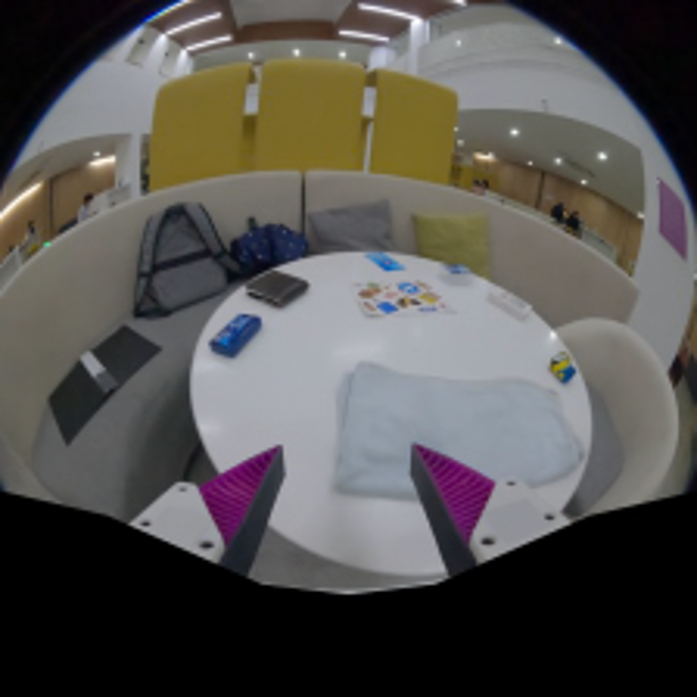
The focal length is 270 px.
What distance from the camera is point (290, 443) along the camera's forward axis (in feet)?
1.023

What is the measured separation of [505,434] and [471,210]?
52.00 inches

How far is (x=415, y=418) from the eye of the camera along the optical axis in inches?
13.33

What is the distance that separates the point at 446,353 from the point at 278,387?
0.962 ft

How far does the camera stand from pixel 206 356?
41.2 centimetres

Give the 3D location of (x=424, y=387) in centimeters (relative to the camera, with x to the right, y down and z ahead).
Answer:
(11.1, 5.8, 38.5)

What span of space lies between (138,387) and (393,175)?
5.237 feet

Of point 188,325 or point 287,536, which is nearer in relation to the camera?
point 287,536

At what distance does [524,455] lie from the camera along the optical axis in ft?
0.965

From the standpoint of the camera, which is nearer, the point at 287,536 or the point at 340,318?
the point at 287,536

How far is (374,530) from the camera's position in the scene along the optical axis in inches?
9.24

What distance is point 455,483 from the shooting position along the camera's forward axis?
0.349 ft

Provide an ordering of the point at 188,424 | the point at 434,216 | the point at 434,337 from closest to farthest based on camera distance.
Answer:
the point at 434,337 → the point at 188,424 → the point at 434,216

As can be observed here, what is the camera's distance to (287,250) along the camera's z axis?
1162mm

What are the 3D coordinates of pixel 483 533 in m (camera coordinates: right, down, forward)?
(0.045, 0.062, 0.066)

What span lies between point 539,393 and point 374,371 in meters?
0.302

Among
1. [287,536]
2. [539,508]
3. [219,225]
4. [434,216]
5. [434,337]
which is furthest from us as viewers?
[434,216]

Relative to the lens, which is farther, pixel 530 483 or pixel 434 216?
pixel 434 216

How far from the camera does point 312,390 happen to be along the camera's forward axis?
381 mm

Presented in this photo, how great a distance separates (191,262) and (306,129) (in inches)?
35.26

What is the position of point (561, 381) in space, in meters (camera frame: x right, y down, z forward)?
(0.438, 0.069, 0.428)

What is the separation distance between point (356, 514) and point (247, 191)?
4.334ft

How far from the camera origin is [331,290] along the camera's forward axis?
0.607m
